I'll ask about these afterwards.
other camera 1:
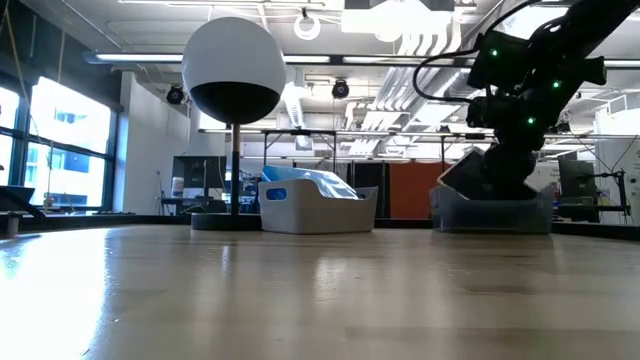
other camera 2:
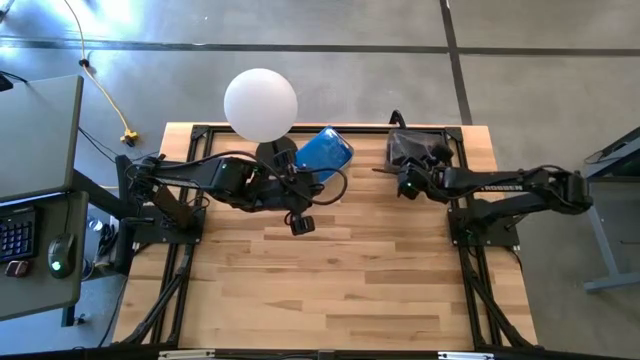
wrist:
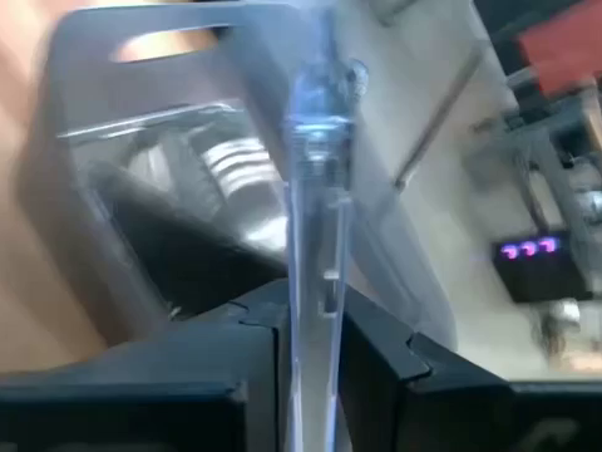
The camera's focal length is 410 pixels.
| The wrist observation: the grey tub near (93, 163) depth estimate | 16.8 cm |
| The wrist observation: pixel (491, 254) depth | 286.7 cm |
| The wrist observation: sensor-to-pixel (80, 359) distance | 15.1 cm |
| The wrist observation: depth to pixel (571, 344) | 316.6 cm |
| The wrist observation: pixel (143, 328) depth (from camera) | 16.4 cm |
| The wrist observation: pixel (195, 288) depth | 18.3 cm |
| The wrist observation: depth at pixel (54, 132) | 16.3 cm |
